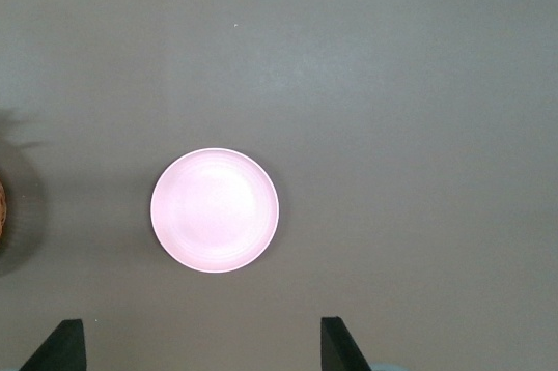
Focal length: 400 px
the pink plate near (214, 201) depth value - 63.2 cm
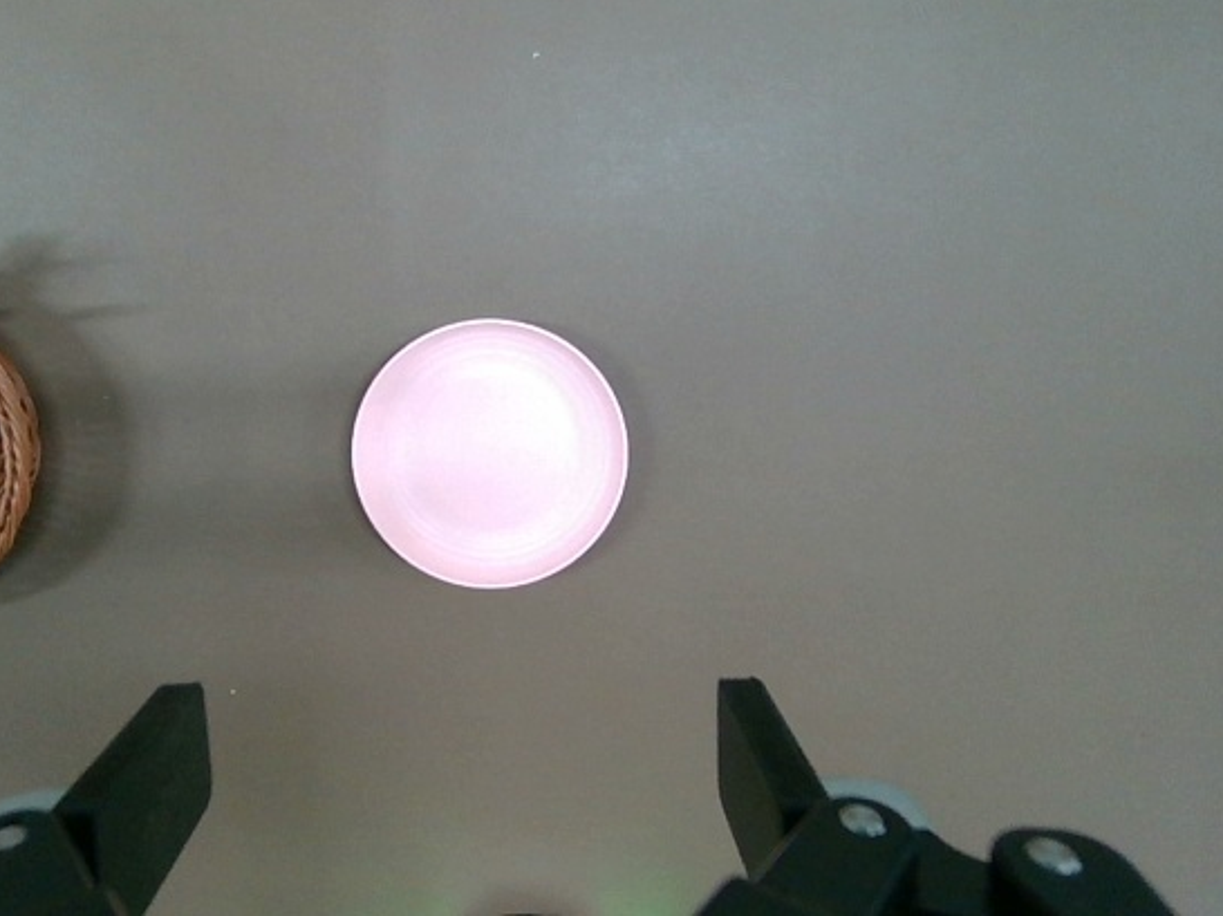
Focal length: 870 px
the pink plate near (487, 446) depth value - 63.4 cm
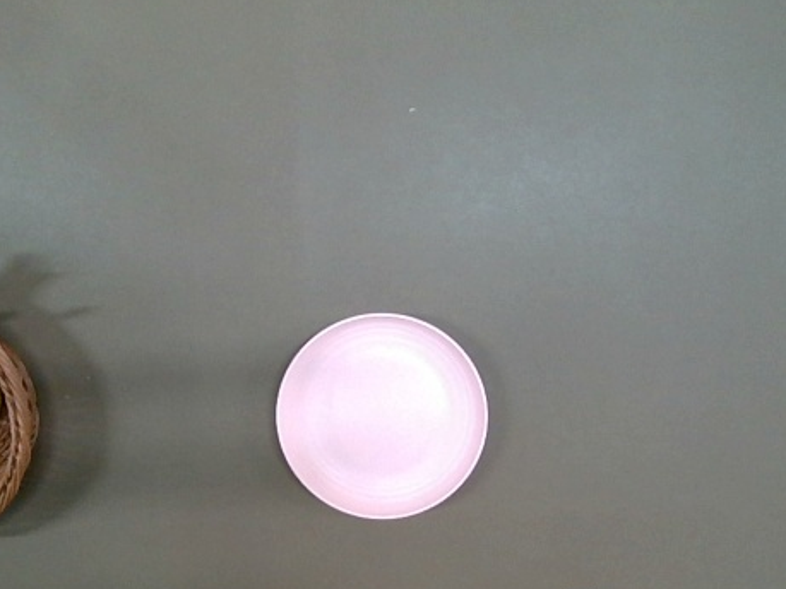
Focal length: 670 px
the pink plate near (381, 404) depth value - 63.2 cm
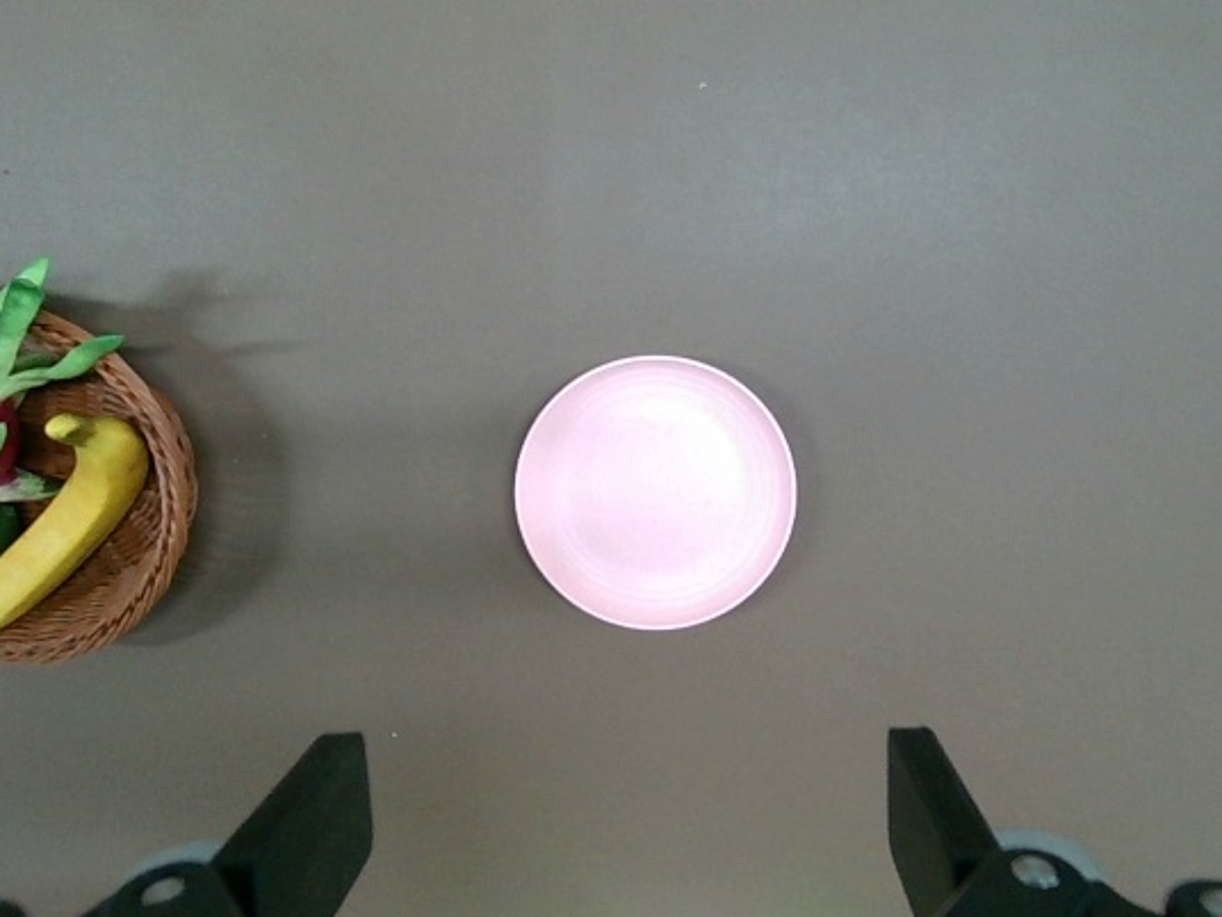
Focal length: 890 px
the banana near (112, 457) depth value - 56.8 cm
